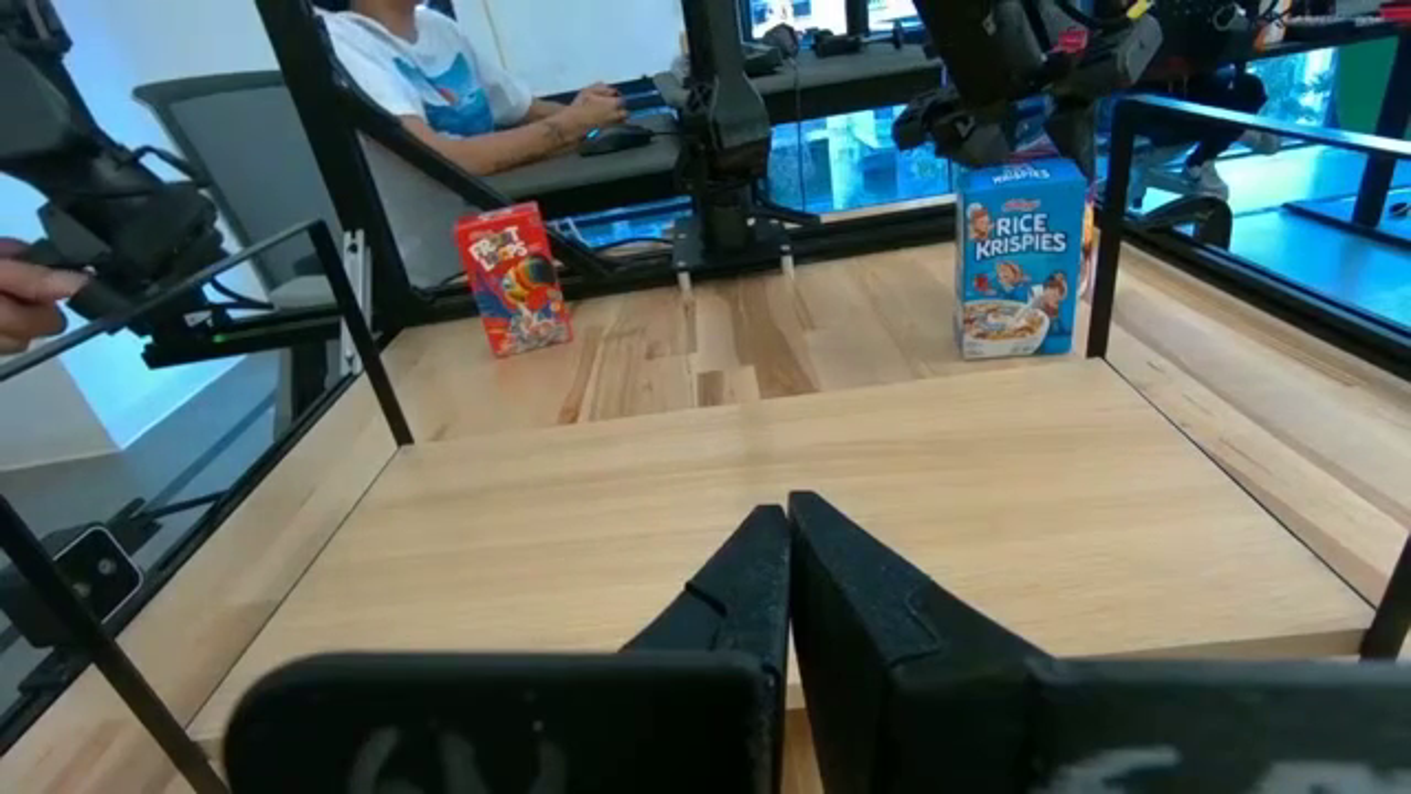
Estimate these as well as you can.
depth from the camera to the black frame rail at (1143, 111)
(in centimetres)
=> 32.2 centimetres
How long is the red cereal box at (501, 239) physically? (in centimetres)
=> 12.3 centimetres
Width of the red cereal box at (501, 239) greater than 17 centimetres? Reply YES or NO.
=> NO
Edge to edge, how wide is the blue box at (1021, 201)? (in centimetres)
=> 7.8 centimetres
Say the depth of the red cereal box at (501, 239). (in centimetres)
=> 60.8 centimetres
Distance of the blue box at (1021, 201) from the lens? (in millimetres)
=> 450 millimetres
